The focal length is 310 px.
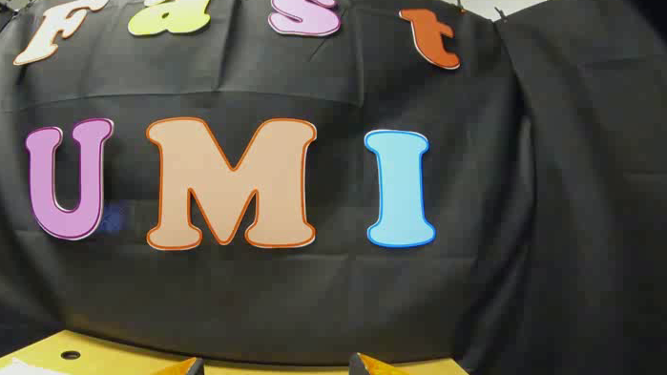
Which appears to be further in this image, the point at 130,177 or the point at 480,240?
the point at 480,240

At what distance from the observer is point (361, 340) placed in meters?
0.63

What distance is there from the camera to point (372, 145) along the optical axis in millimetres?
690

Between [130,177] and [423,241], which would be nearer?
[130,177]

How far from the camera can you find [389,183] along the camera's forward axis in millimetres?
683

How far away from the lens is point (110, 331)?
0.53m

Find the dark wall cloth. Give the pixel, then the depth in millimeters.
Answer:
[253,298], 596 millimeters

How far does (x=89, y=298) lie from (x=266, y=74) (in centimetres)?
73.0

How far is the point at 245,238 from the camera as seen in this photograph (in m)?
0.60

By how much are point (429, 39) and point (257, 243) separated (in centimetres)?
81.4

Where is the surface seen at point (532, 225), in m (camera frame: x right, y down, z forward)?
(0.578, 0.093, 0.739)

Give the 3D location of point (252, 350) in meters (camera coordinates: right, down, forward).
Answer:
(-0.174, 0.423, 0.594)

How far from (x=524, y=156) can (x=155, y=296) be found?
1.05 meters

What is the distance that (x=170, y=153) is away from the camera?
562 millimetres

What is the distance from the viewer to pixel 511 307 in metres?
0.70

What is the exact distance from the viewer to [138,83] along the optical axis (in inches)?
22.26

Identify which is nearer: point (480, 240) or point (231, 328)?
point (231, 328)

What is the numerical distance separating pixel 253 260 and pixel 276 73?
474 mm
